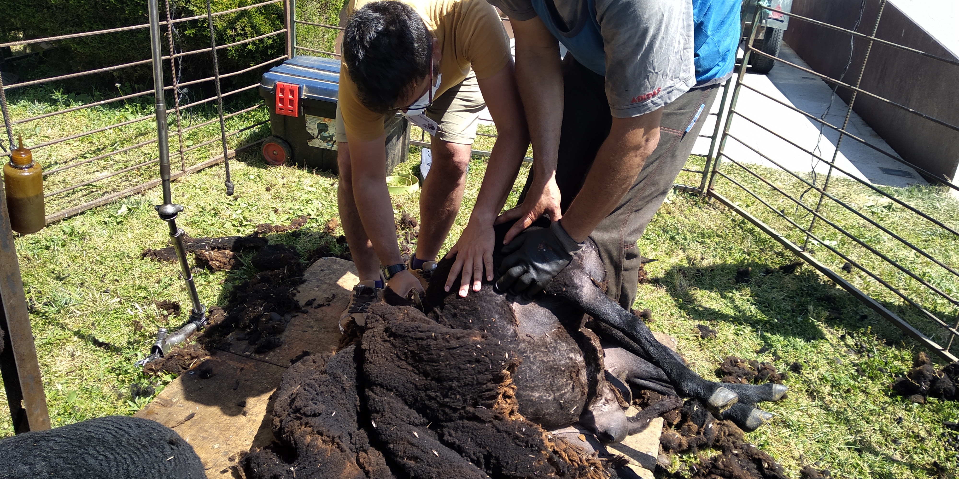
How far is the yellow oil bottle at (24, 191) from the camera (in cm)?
187.5
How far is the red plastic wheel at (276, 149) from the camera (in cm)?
550.8
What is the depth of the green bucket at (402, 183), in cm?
527.3
